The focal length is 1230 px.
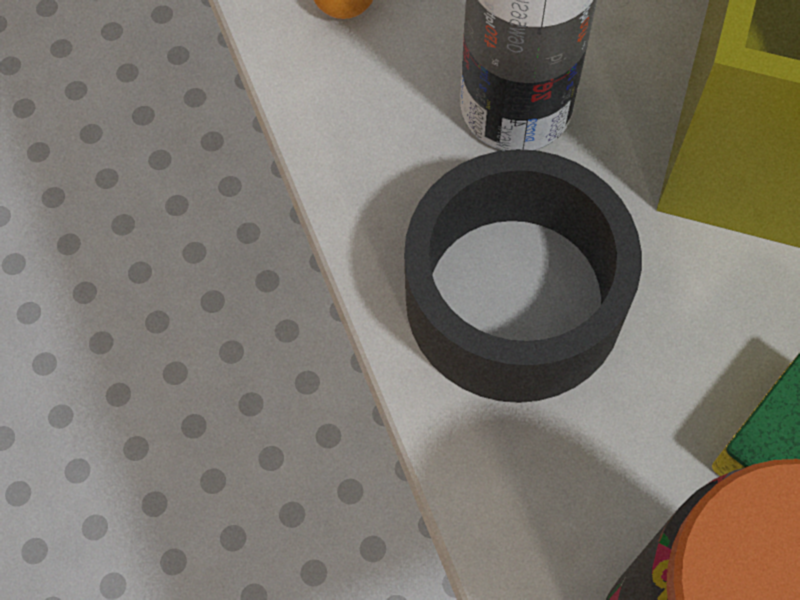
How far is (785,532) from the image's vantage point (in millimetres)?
348

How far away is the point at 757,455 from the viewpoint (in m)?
0.479

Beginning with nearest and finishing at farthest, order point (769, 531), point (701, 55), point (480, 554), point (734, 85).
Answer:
point (769, 531) < point (734, 85) < point (480, 554) < point (701, 55)

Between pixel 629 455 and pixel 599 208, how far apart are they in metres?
0.104

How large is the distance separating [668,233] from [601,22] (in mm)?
116

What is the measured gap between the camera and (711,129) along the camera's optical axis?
0.486 m

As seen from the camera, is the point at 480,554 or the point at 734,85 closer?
the point at 734,85

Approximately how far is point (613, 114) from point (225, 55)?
0.842 metres

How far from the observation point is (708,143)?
495mm

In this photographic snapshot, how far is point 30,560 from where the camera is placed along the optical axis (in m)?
1.137

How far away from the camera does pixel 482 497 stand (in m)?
0.508

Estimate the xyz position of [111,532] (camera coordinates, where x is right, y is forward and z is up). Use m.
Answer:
(-0.269, 1.145, -0.217)

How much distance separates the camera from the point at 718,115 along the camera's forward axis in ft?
1.560

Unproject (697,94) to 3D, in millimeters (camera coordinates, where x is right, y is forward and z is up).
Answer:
(119, 491, 82)

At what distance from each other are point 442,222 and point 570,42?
0.296ft

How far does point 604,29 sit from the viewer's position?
0.595 metres

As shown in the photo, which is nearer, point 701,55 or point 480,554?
point 480,554

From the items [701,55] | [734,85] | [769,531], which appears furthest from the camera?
[701,55]

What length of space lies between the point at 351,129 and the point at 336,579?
0.645 meters

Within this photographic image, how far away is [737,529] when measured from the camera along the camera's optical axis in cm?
34.9

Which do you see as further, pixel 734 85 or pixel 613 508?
pixel 613 508

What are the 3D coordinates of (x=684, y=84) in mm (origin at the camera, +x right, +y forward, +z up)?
(135, 583, 102)

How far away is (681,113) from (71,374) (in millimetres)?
797
